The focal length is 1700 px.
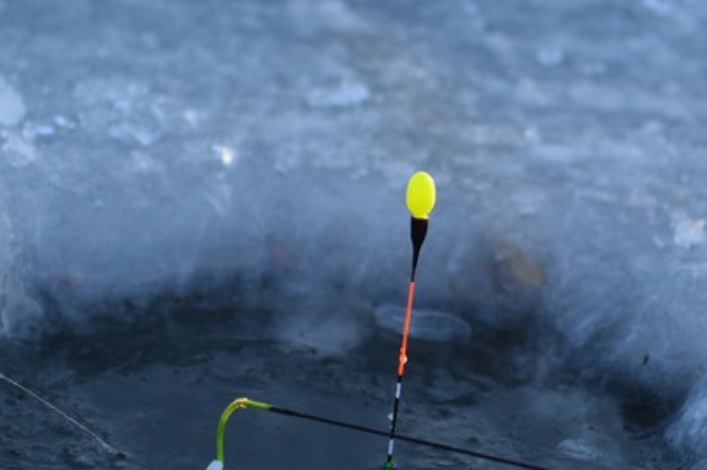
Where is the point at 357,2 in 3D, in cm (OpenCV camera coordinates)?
(1, -45, 330)

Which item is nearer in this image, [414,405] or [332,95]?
[414,405]

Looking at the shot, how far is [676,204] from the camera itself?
2.79 m

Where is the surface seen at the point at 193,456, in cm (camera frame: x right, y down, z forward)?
(-23, 31, 242)

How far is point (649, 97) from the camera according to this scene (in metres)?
3.06

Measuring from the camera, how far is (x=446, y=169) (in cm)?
284

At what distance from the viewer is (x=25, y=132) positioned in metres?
2.85

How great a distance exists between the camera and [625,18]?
10.8ft

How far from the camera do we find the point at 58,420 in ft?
8.12

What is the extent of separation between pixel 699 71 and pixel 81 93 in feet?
3.71

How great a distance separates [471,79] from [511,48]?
15 centimetres

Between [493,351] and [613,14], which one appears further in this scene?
[613,14]

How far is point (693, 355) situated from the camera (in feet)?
8.37

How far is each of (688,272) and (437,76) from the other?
68 centimetres

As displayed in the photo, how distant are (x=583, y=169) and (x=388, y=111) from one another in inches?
14.2

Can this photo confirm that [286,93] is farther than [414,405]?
Yes

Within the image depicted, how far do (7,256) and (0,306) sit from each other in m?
0.09

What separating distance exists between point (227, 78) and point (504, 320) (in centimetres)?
71

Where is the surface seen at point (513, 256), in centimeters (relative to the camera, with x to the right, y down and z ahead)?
(26, 4, 273)

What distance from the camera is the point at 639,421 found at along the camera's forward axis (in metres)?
2.53

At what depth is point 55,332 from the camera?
264cm
